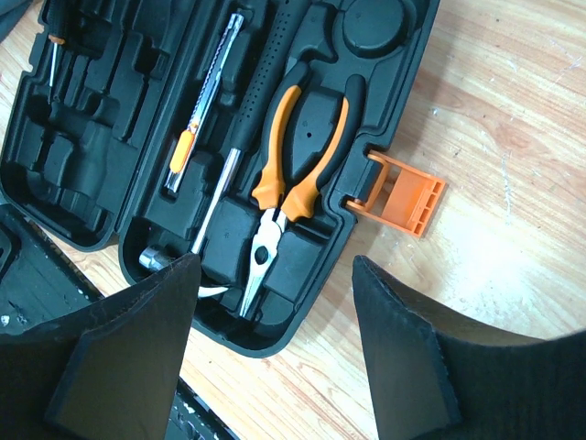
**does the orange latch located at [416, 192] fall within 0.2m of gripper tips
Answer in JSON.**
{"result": true}

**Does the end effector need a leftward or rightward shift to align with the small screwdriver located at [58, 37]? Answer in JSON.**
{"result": "left"}

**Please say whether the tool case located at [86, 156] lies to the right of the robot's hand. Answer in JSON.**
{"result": false}

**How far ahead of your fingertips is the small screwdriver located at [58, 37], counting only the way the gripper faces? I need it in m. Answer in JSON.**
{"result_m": 0.214}

